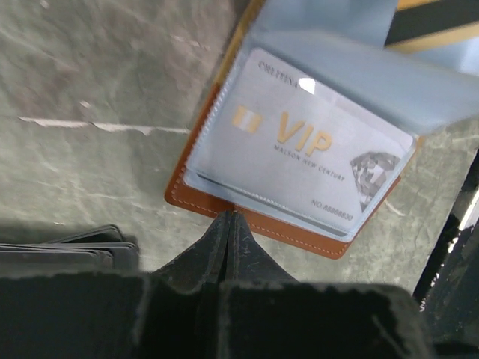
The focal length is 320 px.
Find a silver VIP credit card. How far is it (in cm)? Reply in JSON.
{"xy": [294, 147], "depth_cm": 13.5}
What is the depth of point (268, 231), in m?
0.162
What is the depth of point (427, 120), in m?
0.140
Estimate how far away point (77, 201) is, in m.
0.147
